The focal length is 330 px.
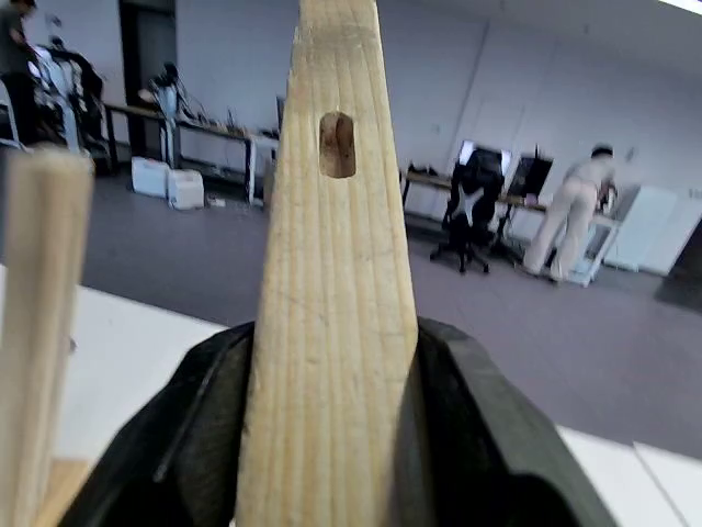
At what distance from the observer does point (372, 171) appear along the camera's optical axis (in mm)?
97

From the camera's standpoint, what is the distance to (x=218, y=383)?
2.51 inches

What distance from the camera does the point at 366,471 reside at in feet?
0.216

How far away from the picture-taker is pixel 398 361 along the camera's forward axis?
0.075m

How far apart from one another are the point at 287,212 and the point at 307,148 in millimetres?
23

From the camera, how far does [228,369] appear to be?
6.8cm

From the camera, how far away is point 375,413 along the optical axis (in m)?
0.070

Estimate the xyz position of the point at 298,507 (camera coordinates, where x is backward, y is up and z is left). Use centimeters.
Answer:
(-6.3, -4.1, 0.9)

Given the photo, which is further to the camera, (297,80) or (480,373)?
(297,80)

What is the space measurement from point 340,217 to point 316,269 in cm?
1.7

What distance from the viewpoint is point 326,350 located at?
0.249 ft

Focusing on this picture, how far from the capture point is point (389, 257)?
87 mm

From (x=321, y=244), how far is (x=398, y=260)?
21 millimetres

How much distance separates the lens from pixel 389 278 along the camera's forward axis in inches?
3.31

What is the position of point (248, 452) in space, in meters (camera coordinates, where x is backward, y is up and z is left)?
(-0.066, -0.032, 0.020)

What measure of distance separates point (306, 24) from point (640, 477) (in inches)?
19.12

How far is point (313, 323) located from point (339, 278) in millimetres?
13

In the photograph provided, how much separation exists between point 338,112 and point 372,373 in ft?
0.263

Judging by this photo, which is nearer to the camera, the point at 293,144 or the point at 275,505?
the point at 275,505

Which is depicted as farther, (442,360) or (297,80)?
(297,80)

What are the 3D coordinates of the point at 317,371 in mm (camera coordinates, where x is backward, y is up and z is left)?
(-74, -18, 7)
